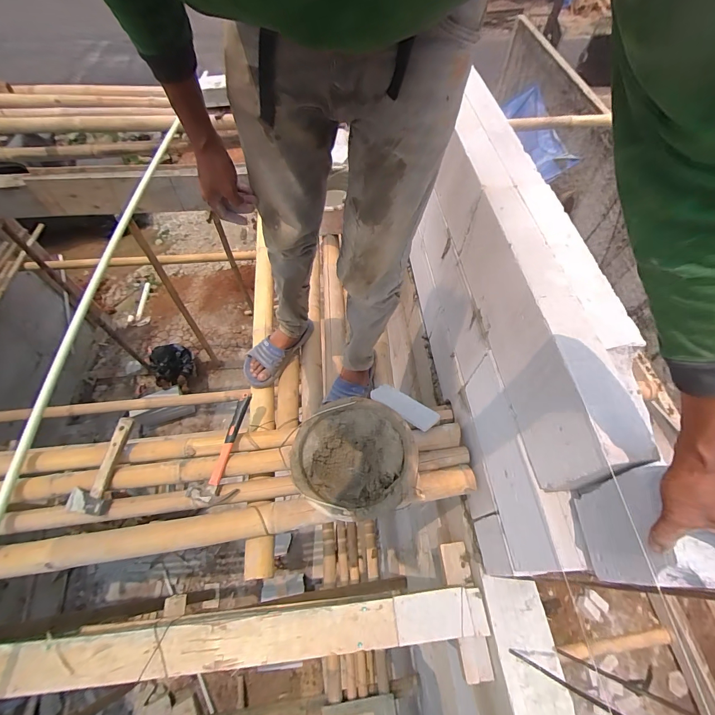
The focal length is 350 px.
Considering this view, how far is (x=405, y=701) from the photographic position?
184.0cm

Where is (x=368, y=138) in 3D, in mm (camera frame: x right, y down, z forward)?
(17, -327, 521)

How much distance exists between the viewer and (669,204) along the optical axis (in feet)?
0.905

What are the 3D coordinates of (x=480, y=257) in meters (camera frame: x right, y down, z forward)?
(0.283, -0.229, 0.801)

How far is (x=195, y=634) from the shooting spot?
0.838m

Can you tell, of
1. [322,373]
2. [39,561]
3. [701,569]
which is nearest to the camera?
[701,569]

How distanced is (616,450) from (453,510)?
727mm

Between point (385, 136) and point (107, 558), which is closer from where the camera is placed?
point (385, 136)

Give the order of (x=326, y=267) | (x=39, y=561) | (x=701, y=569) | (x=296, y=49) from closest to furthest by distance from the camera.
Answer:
1. (x=701, y=569)
2. (x=296, y=49)
3. (x=39, y=561)
4. (x=326, y=267)

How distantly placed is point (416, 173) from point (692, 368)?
16.34 inches

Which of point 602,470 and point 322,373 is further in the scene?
point 322,373

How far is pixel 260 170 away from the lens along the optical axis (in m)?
0.625

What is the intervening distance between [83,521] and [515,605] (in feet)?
3.522

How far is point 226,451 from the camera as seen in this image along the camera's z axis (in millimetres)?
887

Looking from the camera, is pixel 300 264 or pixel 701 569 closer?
pixel 701 569

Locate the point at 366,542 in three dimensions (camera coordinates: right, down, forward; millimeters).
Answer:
(60, 1201, 2263)

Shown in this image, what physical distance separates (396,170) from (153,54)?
34.6 centimetres

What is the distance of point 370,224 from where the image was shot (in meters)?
0.579

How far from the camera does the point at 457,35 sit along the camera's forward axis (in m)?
0.408

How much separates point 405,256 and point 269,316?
67.8cm

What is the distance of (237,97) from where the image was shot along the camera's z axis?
20.33 inches

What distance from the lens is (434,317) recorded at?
1.173 metres

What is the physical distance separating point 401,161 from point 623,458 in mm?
513
